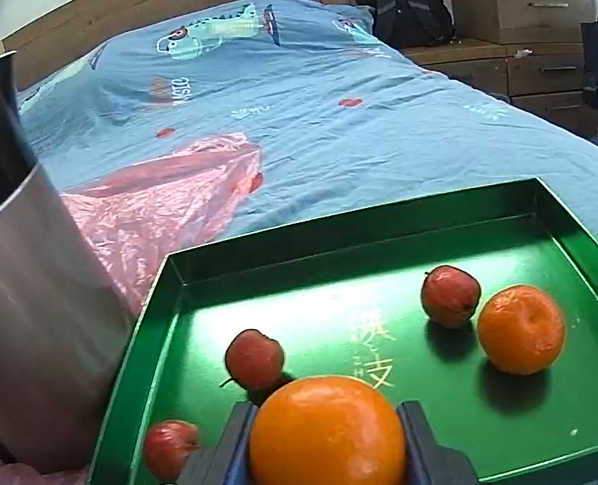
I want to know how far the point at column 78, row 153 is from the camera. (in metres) Roughly 0.940 metres.
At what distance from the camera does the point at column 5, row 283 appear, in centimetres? Roughly 18.3 centimetres.
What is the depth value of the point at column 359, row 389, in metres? It's about 0.096 metres away.
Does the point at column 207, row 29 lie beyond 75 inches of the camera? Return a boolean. false
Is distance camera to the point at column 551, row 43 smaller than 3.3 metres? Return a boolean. true
